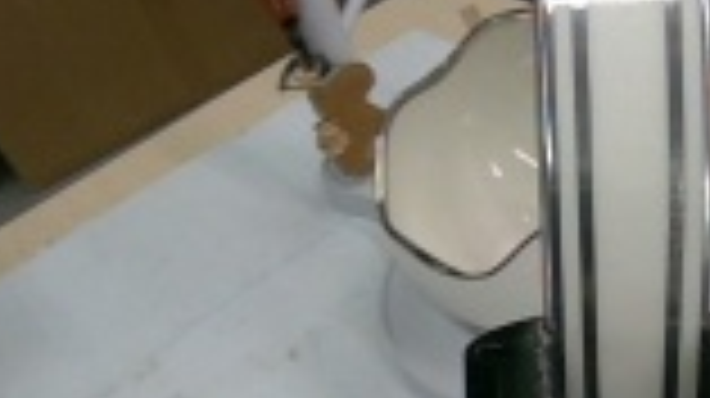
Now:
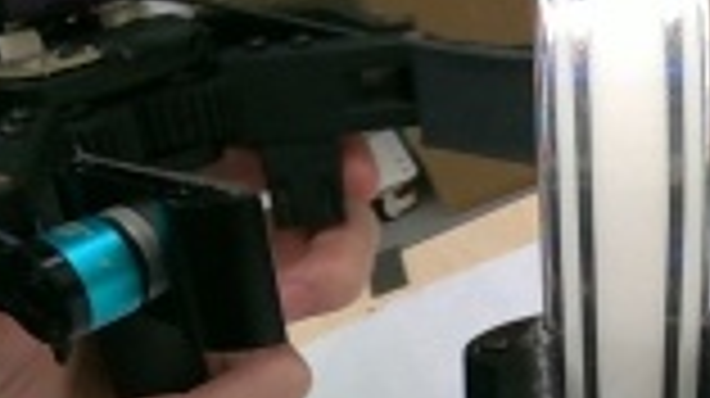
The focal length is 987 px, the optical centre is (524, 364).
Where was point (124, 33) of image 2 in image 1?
out of view
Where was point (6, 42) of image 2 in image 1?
out of view
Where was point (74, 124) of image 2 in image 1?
out of view
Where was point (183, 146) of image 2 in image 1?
out of view
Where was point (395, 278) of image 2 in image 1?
out of view
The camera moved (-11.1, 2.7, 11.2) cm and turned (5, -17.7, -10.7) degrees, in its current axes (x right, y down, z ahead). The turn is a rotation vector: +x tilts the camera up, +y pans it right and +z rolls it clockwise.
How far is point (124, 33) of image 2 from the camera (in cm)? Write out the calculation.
Same point in image 1: out of view, so can't triangulate
Estimated depth ≈ 21.3 cm
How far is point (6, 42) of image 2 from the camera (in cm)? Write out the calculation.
Same point in image 1: out of view, so can't triangulate
Estimated depth ≈ 20.0 cm
